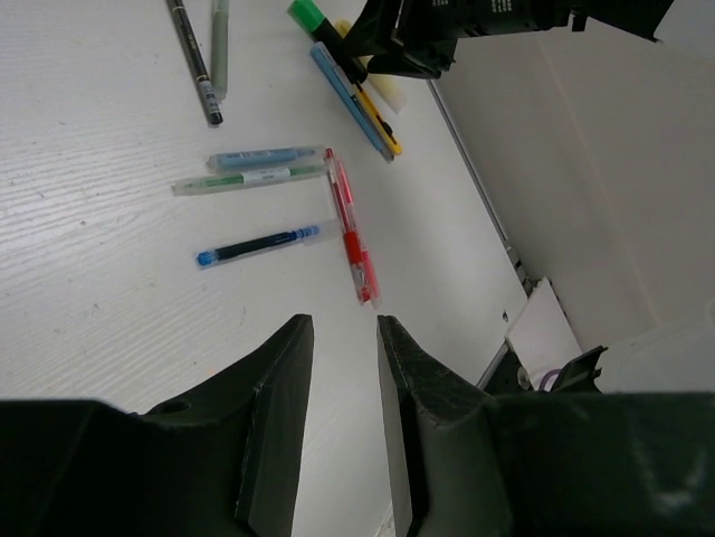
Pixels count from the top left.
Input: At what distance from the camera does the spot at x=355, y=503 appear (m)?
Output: Around 0.340 meters.
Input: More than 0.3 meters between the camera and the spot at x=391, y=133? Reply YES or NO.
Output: YES.
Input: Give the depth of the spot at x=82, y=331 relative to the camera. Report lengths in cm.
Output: Around 24.2 centimeters.
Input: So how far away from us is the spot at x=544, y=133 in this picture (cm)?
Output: Around 61.8 centimeters.
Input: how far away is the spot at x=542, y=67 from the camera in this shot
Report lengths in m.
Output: Around 0.585 meters.
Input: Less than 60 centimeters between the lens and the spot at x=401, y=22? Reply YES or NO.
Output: YES.
